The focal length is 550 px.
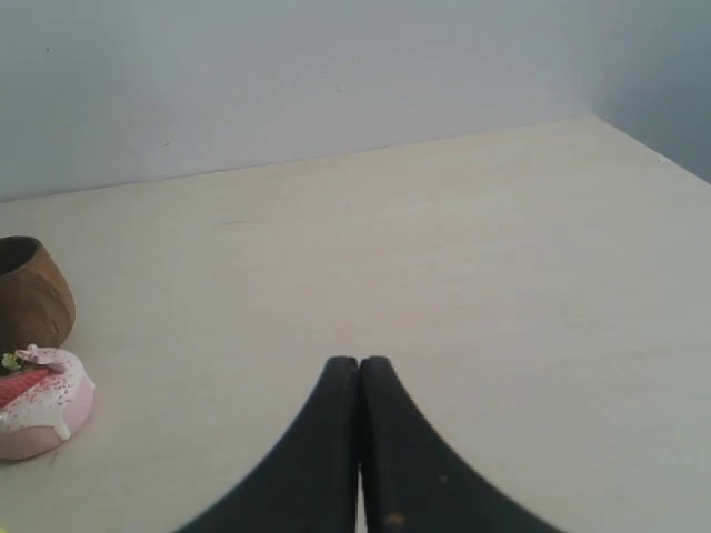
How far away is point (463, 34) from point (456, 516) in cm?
63.0

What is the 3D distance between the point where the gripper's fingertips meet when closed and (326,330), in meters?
0.29

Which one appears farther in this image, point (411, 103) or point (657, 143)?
point (657, 143)

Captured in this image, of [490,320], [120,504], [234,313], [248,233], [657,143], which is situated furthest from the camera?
[657,143]

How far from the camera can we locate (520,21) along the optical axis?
0.62 metres

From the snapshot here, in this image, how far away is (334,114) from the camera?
655 mm

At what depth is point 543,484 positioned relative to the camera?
0.942ft

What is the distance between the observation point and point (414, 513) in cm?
6.4

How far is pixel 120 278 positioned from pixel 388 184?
28.4 cm

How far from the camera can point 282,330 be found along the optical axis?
16.07 inches

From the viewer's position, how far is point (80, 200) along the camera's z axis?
24.94 inches

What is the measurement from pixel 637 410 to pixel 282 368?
22.0 centimetres

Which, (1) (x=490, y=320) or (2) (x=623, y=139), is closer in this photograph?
(1) (x=490, y=320)

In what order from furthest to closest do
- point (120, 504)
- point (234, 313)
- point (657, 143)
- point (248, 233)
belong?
point (657, 143)
point (248, 233)
point (234, 313)
point (120, 504)

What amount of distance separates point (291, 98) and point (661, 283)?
425 millimetres

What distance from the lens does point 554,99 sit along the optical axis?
684mm

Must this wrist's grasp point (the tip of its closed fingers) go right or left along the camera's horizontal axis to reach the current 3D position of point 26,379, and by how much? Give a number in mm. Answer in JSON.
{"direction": "left", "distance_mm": 193}

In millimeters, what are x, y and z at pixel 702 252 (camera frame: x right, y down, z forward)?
(280, 6, 444)

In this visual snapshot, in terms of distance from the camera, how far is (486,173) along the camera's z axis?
599 mm

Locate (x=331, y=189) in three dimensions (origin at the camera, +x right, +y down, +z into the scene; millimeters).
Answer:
(-24, -62, 600)

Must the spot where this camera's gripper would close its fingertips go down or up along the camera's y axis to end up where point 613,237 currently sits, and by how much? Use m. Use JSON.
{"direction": "up", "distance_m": 0.041}

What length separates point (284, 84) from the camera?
626mm

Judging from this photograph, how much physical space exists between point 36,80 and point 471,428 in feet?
1.85

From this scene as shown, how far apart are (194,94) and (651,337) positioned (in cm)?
50.8

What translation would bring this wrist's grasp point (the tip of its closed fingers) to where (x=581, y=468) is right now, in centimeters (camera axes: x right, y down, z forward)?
(11.9, 8.5, 17.4)

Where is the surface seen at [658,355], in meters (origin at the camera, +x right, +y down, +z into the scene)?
(0.195, 0.071, 0.355)

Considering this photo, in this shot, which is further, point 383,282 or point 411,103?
point 411,103
